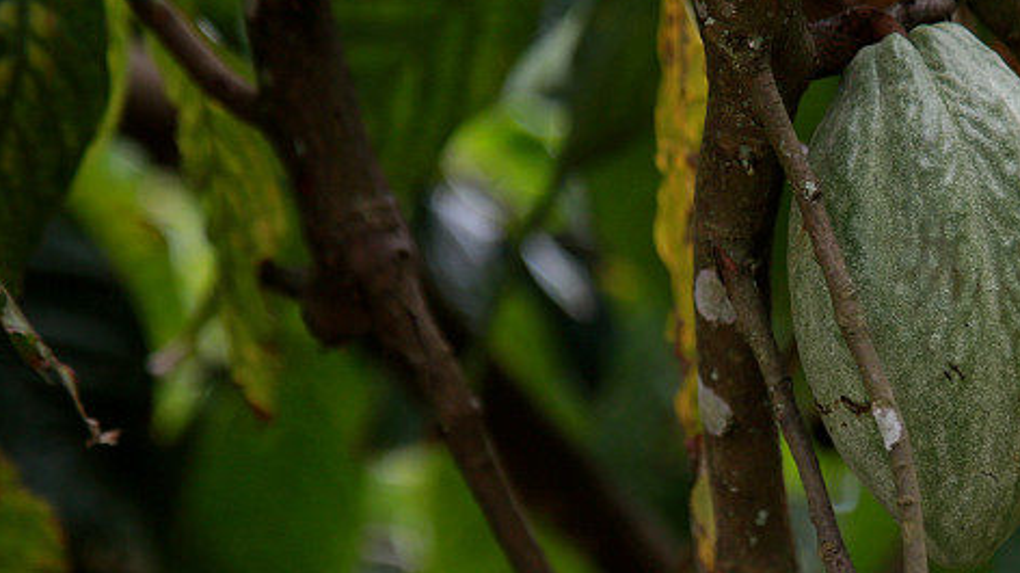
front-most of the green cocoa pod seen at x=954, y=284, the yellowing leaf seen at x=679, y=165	green cocoa pod
